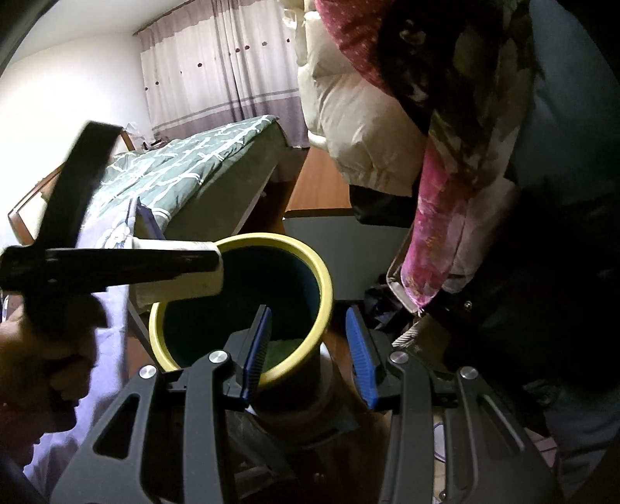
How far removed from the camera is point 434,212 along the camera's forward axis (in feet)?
0.49

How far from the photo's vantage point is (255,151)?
1.47 m

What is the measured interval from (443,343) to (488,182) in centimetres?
25.1

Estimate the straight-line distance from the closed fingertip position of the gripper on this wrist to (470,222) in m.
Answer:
0.13

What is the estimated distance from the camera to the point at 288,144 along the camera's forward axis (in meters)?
2.12

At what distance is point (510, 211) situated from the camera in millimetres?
115

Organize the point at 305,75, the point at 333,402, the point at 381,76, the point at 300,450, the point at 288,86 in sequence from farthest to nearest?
the point at 288,86 → the point at 300,450 → the point at 333,402 → the point at 305,75 → the point at 381,76

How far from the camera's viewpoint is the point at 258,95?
2382 mm

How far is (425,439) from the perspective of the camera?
0.04m

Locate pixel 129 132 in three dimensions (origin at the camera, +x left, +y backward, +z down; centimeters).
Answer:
(240.1, -223.3, -163.1)

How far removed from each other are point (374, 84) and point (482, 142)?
0.277ft

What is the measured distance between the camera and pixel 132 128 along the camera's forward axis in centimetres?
224.4

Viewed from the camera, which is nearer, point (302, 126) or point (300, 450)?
point (300, 450)

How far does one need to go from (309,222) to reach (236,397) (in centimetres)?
57.7

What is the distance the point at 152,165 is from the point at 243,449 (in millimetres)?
1822

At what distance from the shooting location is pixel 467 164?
0.385 feet

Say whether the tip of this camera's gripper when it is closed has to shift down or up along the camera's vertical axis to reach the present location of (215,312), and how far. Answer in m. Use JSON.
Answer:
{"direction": "down", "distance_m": 0.058}

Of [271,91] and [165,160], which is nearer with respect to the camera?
[165,160]

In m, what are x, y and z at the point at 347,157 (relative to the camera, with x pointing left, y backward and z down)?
(-0.040, -0.221, -0.095)

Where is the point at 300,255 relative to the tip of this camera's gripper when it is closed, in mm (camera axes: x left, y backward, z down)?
(11, -184, -34)

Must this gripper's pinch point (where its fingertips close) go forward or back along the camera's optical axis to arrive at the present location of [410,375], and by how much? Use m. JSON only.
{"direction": "back", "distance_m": 0.064}

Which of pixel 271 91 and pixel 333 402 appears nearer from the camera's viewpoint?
pixel 333 402

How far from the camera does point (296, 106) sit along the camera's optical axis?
7.948ft

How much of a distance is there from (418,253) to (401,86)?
0.13m

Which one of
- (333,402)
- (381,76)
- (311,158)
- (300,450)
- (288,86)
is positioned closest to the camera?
(381,76)

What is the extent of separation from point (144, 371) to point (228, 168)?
4.096 feet

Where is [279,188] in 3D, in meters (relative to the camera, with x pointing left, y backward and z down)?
(0.247, -2.079, -0.587)
